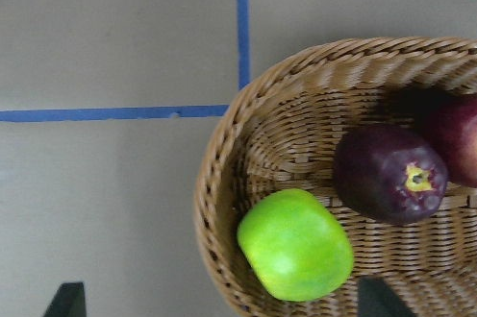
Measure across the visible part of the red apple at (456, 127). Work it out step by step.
Actual size ≈ 6.8 cm
Endpoints: (456, 97), (456, 182)
Size in pixels = 182 - 97 = 85 px
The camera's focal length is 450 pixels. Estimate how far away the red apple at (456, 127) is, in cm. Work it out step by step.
Distance from the camera = focal length × actual size / size in pixels = 450 × 6.8 / 85 = 36.0 cm
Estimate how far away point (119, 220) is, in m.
0.39
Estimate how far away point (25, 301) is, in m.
0.40
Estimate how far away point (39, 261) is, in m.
0.39
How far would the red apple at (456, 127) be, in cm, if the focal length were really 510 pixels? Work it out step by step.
Distance from the camera = focal length × actual size / size in pixels = 510 × 6.8 / 85 = 40.8 cm
